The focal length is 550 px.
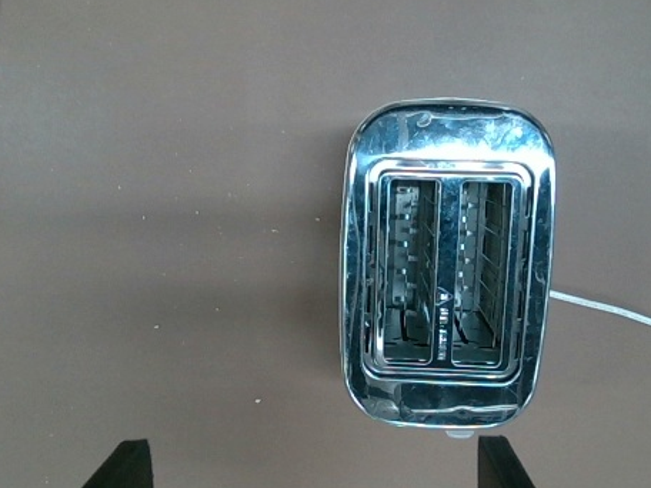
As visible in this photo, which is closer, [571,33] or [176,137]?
[571,33]

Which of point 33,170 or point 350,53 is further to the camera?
point 33,170

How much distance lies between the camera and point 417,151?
15.44 inches

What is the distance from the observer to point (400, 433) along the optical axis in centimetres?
61.3

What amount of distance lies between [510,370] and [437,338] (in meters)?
0.061

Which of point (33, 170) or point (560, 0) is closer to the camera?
point (560, 0)

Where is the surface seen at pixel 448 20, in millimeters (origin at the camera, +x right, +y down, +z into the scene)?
(123, -223, 544)

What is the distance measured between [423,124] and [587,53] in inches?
10.20

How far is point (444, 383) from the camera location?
416 mm

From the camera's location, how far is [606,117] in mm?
539

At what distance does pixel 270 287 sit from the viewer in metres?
0.604

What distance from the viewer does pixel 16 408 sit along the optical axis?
0.658 metres

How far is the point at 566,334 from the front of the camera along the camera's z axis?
0.576 meters

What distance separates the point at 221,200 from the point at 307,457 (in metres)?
0.305

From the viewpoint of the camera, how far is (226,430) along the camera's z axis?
635mm

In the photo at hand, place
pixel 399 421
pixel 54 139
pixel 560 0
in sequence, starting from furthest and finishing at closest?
pixel 54 139, pixel 560 0, pixel 399 421

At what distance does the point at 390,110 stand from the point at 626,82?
0.295 meters

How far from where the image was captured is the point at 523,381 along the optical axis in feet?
1.352

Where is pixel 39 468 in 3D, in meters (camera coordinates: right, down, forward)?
(-0.340, 0.268, 0.667)

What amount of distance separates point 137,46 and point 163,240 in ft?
0.672

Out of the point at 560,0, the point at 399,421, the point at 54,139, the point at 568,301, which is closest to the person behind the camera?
the point at 399,421

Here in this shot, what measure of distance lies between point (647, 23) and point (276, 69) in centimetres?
37.0

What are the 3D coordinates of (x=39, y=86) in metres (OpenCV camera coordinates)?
(-0.305, -0.168, 0.601)
